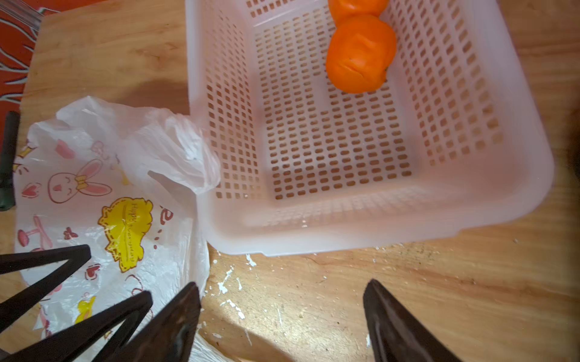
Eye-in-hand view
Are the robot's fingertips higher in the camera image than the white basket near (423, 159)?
No.

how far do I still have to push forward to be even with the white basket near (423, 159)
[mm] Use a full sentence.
The forward distance from the fingertips along the approach axis to the white basket near (423, 159) is 154 millimeters.

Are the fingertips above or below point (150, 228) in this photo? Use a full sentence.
The fingertips appear below point (150, 228) in the photo.

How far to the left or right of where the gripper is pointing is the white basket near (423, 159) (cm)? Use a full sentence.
The left/right gap between the gripper fingers and the white basket near (423, 159) measures 15.8 centimeters right.

